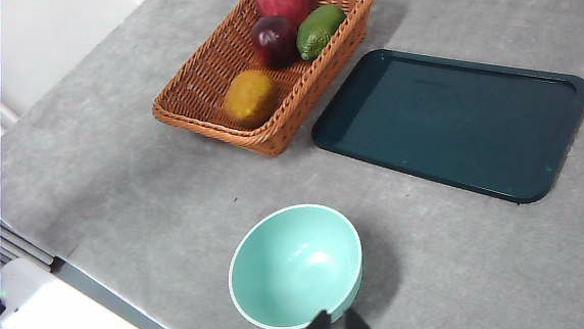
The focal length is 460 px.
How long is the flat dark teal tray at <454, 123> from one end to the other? That's around 26.8 centimetres.
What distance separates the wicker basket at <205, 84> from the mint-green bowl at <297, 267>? 30.4 centimetres
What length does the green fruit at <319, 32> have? 7.4 centimetres, roughly.
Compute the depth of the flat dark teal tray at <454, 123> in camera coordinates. Close to 49.1 centimetres.
